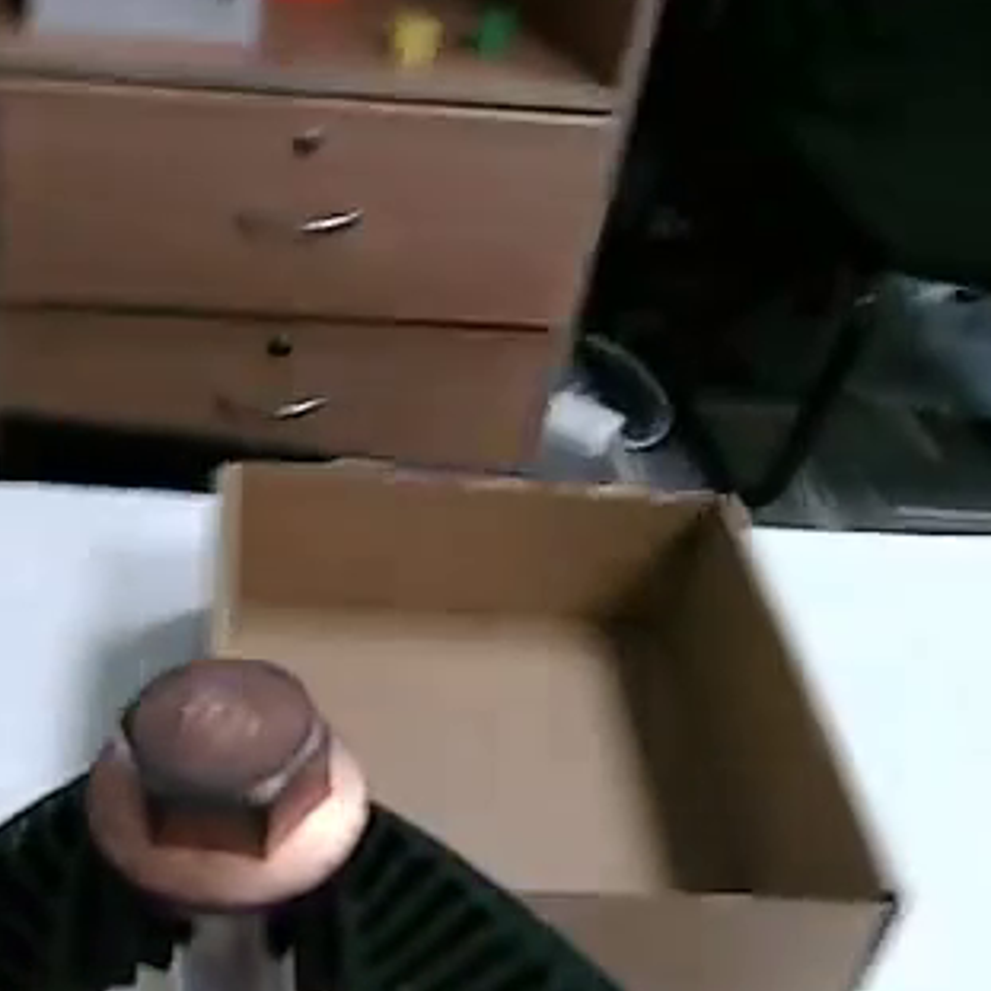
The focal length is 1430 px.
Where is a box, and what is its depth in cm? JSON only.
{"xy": [559, 677], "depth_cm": 44.3}
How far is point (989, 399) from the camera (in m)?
2.126
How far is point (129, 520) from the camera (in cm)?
48.8
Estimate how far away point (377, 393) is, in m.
1.373
